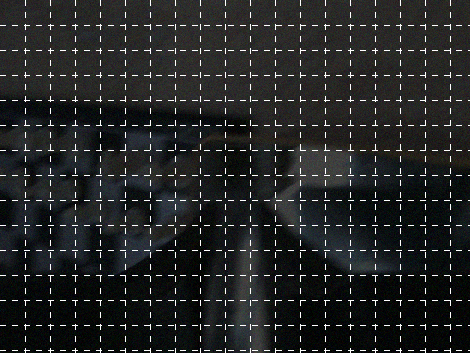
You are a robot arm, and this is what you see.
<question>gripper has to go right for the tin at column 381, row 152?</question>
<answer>Yes</answer>
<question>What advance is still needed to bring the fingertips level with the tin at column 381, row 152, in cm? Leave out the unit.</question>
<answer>1.7</answer>
